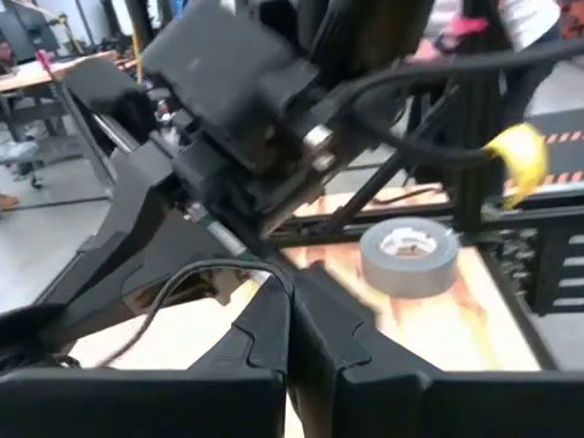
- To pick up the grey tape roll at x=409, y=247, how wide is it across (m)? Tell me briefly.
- The grey tape roll at x=409, y=247 has a width of 0.124 m.
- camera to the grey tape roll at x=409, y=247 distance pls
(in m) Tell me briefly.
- The range from the camera to the grey tape roll at x=409, y=247 is 0.576 m.
